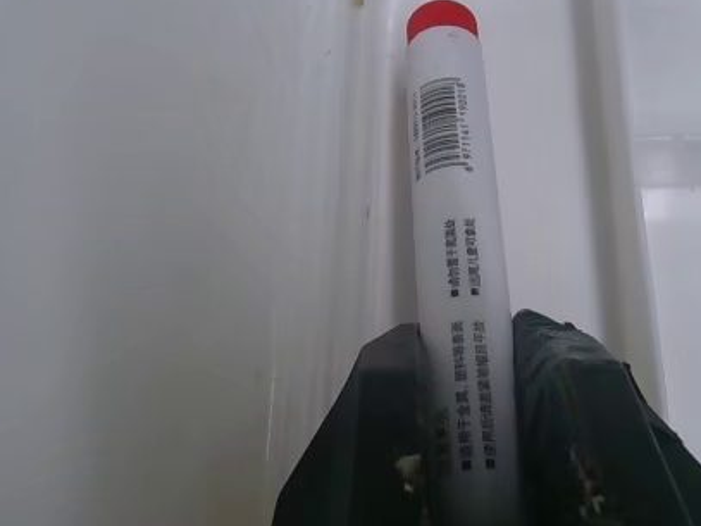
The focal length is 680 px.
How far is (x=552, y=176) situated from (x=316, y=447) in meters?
0.085

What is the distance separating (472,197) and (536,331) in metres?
0.025

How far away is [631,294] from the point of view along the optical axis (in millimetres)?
120

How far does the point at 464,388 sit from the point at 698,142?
0.075 meters

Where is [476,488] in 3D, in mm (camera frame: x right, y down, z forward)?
(15, 27, 78)

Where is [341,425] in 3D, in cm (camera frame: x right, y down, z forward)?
(-0.1, 1.7, 7.0)

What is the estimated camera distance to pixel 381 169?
13.5cm

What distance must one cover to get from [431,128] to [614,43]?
2.11 inches

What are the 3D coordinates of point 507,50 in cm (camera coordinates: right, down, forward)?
(3.4, -4.6, 14.5)

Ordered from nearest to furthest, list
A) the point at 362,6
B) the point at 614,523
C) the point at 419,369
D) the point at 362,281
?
the point at 614,523, the point at 419,369, the point at 362,281, the point at 362,6

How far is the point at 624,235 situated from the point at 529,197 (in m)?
0.019

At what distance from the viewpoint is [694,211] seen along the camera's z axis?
0.413ft

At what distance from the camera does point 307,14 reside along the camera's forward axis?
0.510 ft

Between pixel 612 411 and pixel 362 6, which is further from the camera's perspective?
pixel 362 6

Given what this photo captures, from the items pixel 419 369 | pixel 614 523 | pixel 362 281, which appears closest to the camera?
pixel 614 523

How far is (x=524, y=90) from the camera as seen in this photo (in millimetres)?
140

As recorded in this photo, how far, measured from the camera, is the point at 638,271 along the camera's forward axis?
0.119 meters

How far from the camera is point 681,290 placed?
0.396 ft

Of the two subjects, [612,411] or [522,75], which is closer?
[612,411]

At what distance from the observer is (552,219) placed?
129 millimetres

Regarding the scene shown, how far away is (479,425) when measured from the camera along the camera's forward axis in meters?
0.081

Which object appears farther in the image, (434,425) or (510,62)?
(510,62)

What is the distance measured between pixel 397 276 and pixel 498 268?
0.108 feet
